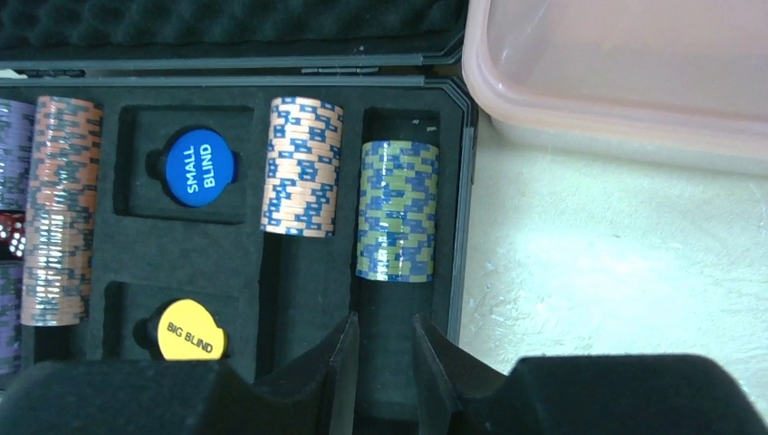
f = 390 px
how far away is the blue button from the camera in this shot
Measure in inches.
Answer: 9.6
how far away is the yellow disc from the camera in this shot
Measure in inches.
Answer: 9.6
how far away is the black case from the camera in this shot
Measure in inches.
Answer: 9.0
The blue button width, in inches?
Answer: 1.9
Calculate the distance from the black case at <278, 287> to the blue button at <201, 158>. Measure in inches.
Answer: 3.8
